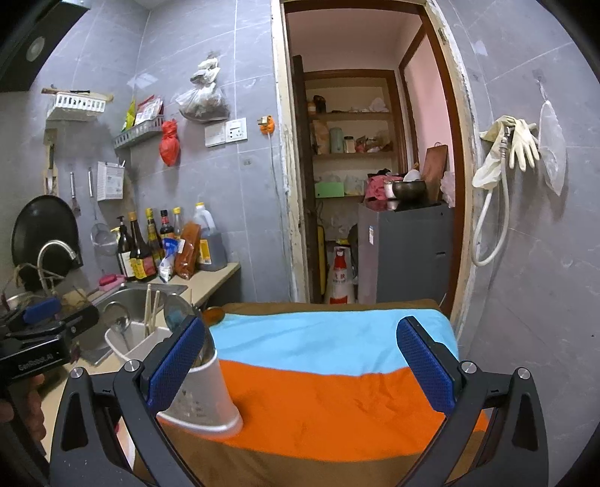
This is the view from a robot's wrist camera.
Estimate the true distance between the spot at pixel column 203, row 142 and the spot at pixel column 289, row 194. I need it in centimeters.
~40.2 centimeters
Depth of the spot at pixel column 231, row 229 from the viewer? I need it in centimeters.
~85.4 centimeters
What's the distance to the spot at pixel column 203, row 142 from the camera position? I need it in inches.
~30.3 inches
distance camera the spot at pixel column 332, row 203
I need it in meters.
~1.962 meters
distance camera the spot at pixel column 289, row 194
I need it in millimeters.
~798 millimeters
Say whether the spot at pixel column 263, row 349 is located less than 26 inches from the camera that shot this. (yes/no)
yes
